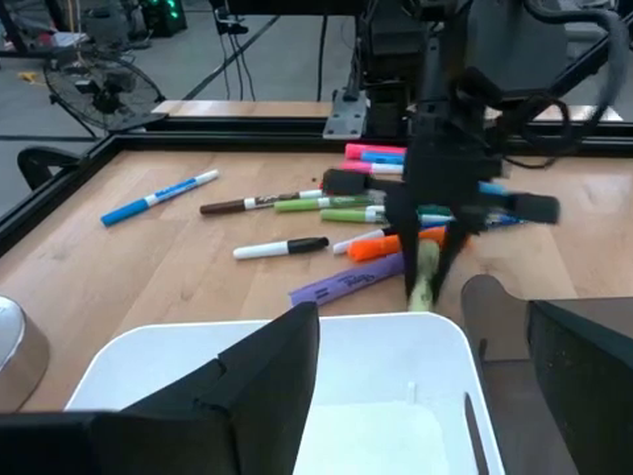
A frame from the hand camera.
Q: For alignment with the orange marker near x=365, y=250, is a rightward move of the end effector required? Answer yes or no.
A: No.
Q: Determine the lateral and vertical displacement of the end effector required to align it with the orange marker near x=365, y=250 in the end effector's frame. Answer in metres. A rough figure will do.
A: Left by 0.02 meters, down by 0.09 meters.
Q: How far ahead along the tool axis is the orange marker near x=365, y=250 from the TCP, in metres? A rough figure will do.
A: 0.27 meters.
